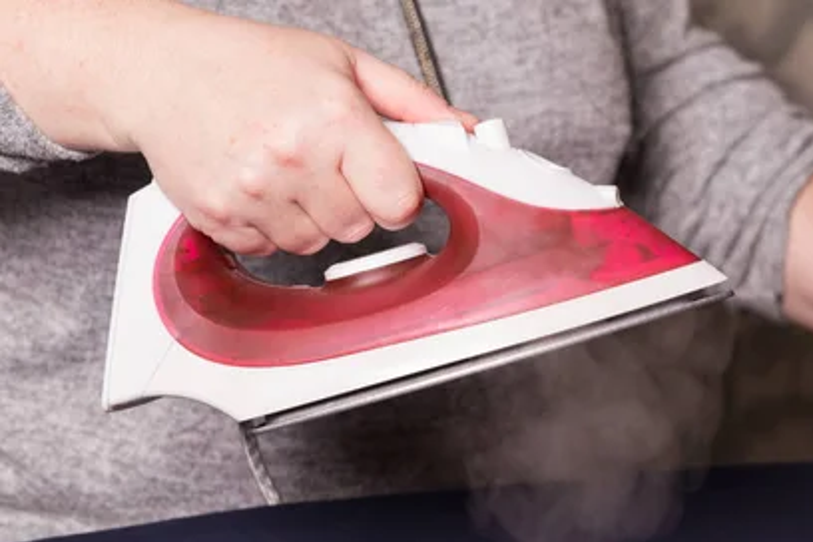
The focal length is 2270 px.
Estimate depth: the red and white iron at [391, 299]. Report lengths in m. About 0.982 m from the camera.
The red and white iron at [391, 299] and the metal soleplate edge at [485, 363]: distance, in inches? Somewhere around 2.0 in.
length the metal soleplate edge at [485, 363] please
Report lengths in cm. Around 21.5 cm long.
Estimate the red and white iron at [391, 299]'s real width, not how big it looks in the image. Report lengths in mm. About 114 mm.
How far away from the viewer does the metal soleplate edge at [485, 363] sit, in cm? Depth: 97.2 cm.
